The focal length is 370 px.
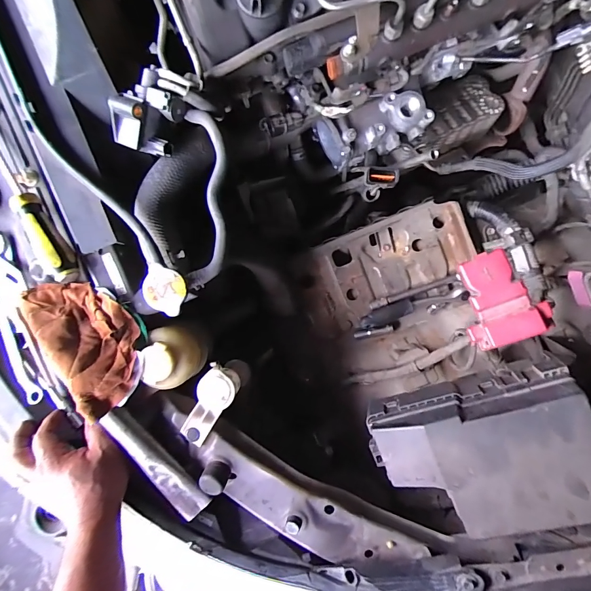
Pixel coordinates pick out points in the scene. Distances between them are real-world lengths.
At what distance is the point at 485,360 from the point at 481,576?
241 mm

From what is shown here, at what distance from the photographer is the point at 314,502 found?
417mm

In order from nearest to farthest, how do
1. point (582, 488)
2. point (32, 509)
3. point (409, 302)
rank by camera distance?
point (582, 488), point (409, 302), point (32, 509)

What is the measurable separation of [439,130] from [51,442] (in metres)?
0.69

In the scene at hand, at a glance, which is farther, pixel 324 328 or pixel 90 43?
pixel 324 328

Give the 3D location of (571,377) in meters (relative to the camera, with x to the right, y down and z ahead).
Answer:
(0.286, 0.085, 0.381)

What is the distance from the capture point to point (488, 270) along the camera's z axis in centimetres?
39.2

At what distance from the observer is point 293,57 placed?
416 millimetres

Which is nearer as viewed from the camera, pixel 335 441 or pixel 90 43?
pixel 90 43

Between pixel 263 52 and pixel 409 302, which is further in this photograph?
pixel 409 302

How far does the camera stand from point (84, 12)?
0.39 meters

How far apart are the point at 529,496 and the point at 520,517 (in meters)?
0.02

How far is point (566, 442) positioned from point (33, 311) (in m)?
0.57

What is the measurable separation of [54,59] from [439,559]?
2.218 ft

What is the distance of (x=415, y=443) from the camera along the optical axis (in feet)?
1.31

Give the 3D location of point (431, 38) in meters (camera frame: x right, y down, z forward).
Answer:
(0.156, -0.295, 0.422)

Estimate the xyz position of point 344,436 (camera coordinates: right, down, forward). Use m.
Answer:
(0.075, 0.215, 0.563)

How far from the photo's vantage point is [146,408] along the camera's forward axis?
45.2 cm

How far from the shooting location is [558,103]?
66.7cm

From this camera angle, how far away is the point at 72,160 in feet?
1.29

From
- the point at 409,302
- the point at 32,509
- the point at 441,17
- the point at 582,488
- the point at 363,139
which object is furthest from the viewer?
the point at 32,509

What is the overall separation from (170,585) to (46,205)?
4.958 ft

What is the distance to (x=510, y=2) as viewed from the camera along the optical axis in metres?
0.41
